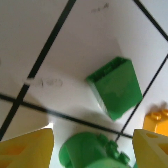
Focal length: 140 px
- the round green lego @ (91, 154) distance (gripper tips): 15 mm
